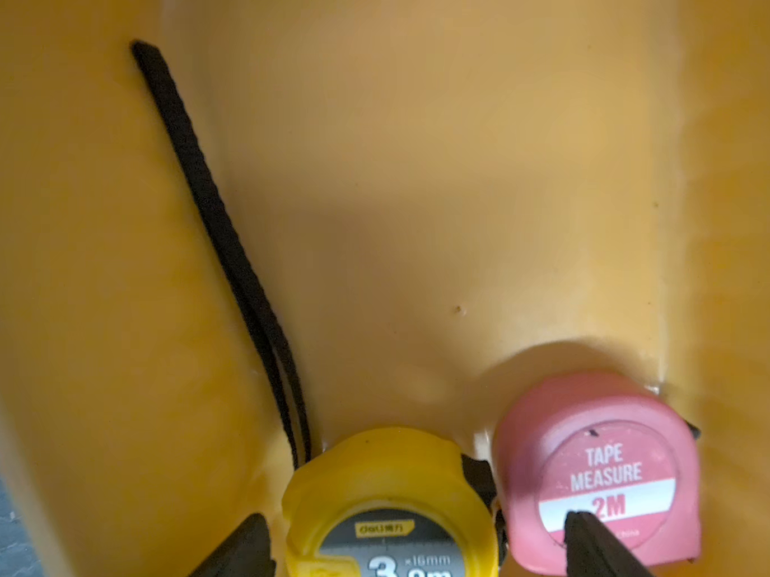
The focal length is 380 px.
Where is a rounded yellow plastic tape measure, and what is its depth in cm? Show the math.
Pixel: (391, 558)
Edges: (287, 542), (493, 527)
Size in pixels = sqrt((493 - 287)^2 + (542 - 527)^2) = 207 px
True size ≈ 5.5 cm
Distance from the camera = focal length * true size / size in pixels = 380 * 5.5 / 207 = 10.1 cm
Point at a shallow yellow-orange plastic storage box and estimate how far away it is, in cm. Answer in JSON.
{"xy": [526, 190], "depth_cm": 10.9}
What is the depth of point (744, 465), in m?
0.109
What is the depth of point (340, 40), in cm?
10.1
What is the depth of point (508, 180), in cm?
10.9
